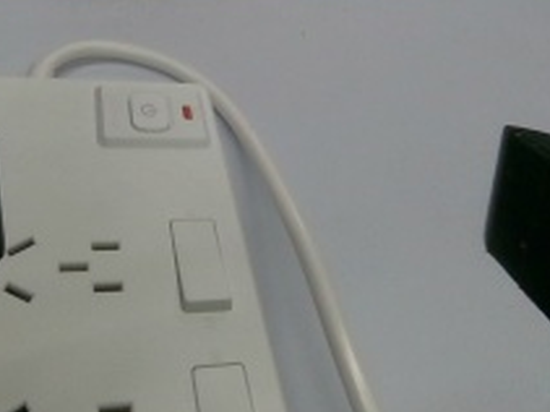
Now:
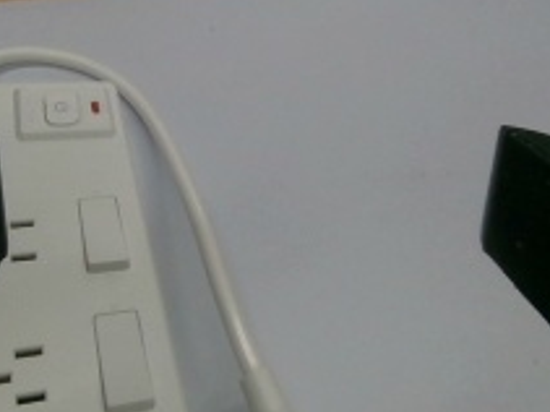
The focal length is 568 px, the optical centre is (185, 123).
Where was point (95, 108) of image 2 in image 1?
[186, 113]
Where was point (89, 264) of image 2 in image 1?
[185, 301]
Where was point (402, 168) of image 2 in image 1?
hidden
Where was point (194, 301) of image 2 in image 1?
[296, 349]
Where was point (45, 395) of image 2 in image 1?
out of view
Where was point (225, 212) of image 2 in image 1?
[328, 243]
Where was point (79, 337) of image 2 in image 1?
[175, 394]
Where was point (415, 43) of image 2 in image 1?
[528, 60]
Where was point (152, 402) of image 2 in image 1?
out of view
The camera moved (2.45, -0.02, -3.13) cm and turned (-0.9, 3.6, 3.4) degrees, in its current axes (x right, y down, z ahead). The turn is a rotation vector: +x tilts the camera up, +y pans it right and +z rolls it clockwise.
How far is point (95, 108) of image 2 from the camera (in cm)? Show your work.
Match in image 1: (186, 113)
Lens distortion: small
With the camera's turn undone = (186, 113) rotated by (0.9, -3.6, -3.4) degrees = (149, 105)
Parallax in x = 149 - 95 = 54 px
Pixels from centre = 149 - 185 = -36 px
Depth = (focal length × move right - pixels from centre × move ahead) / parallax = (568 × 2.45 - (-36) × (-3.13)) / 54 = (1391.6 - 112.68) / 54 = 1278.92 / 54 = 23.7 cm
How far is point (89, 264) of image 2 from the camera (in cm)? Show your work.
Match in image 1: (185, 301)
Lens distortion: small
With the camera's turn undone = (185, 301) rotated by (0.9, -3.6, -3.4) degrees = (160, 292)
Parallax in x = 160 - 89 = 71 px
Pixels from centre = 160 - 185 = -25 px
Depth = (focal length × move right - pixels from centre × move ahead) / parallax = (568 × 2.45 - (-25) × (-3.13)) / 71 = (1391.6 - 78.25) / 71 = 1313.35 / 71 = 18.5 cm
